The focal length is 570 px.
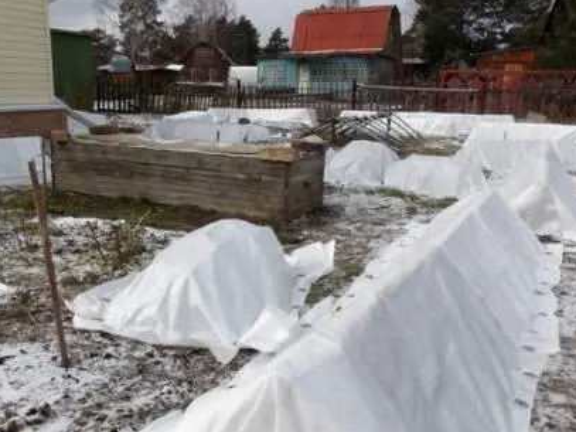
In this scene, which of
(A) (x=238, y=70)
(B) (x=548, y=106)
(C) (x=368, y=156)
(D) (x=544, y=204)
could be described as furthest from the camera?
(A) (x=238, y=70)

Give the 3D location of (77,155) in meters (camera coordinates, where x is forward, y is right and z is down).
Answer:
(6.03, -2.30, -0.66)

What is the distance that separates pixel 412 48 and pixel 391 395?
46391mm

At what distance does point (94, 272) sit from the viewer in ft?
12.7

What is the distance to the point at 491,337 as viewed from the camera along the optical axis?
103 inches

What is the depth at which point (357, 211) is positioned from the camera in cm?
596

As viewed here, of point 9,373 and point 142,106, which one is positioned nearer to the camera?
point 9,373

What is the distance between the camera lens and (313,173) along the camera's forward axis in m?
5.64

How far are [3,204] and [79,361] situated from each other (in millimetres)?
3735

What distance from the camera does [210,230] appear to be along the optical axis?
3.35m

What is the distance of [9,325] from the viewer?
3.03 metres

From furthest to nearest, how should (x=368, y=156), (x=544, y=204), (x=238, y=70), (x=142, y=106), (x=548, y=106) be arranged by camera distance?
(x=238, y=70) > (x=142, y=106) > (x=548, y=106) > (x=368, y=156) > (x=544, y=204)

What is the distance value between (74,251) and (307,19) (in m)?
30.5

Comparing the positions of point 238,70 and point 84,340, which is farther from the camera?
point 238,70

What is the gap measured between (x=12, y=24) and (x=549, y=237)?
8.03 m

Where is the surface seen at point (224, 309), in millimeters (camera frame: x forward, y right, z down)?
(2963, -338, 492)

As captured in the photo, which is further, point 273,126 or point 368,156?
point 273,126

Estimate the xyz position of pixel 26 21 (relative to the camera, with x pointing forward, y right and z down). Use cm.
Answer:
(878, -416, -308)

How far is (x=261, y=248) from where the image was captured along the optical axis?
344 cm

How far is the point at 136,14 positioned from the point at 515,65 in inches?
1589

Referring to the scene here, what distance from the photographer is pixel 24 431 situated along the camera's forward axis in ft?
6.90

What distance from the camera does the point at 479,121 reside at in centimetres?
1407

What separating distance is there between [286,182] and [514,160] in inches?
187
